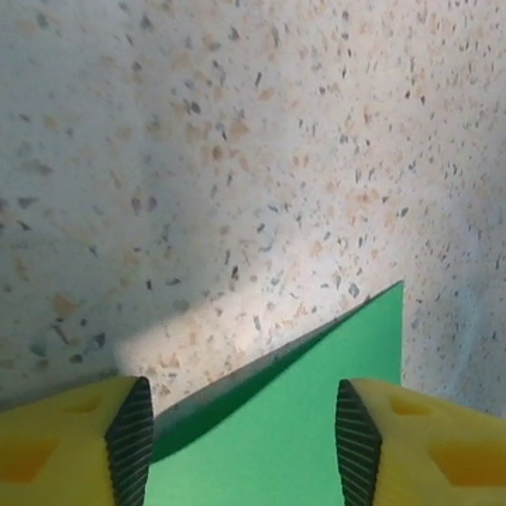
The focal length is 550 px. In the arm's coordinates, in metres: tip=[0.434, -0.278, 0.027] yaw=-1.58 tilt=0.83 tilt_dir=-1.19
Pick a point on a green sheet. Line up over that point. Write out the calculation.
Green sheet: at (243, 471)
Where the gripper would land: (183, 371)
Error right in the picture ≈ 0.016 m
Error up in the picture ≈ -0.030 m
Picture right, in the arm's axes = (cos(yaw), sin(yaw)) = (cos(-1.58), sin(-1.58)) = (-0.009, -1.000)
Picture up, in the arm's axes = (-sin(yaw), cos(yaw)) = (1.000, -0.009)
Move = error right × picture right + error up × picture up = 0.016 × (-0.009, -1.000) + (-0.030) × (1.000, -0.009) = (-0.030, -0.016) m
Goal = tip + move = (0.434, -0.278) + (-0.030, -0.016) = (0.404, -0.294) m
Length of the move = √((-0.030)² + (-0.016)²) = 0.034 m
Lined up before moving (within 0.02 m)? 0.034 ≥ 0.02, so no
